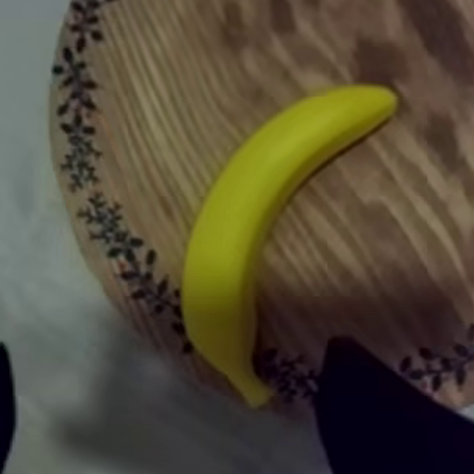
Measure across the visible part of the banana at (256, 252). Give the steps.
Physical span ≈ 14.4 cm
Edges: (208, 363), (328, 90)
Span in pixels = √((328 − 208)² + (363 − 90)²) = 298 px
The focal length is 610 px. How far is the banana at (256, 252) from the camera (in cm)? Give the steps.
Depth = focal length × physical span ÷ span in pixels = 610 × 14.4 ÷ 298 = 29.5 cm
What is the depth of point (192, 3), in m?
0.320
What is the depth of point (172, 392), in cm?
31.9
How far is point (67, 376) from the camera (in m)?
0.343
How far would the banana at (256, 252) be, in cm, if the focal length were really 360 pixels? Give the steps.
Depth = focal length × physical span ÷ span in pixels = 360 × 14.4 ÷ 298 = 17.4 cm
